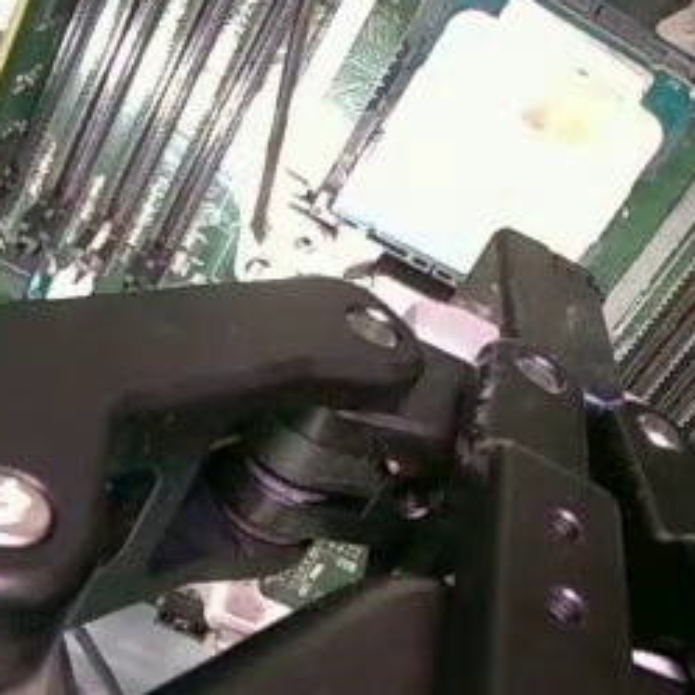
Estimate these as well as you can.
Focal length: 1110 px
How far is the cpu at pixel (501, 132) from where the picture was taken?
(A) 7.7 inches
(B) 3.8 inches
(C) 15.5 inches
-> A
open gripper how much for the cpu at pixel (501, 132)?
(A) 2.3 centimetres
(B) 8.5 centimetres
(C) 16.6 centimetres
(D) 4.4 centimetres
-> D
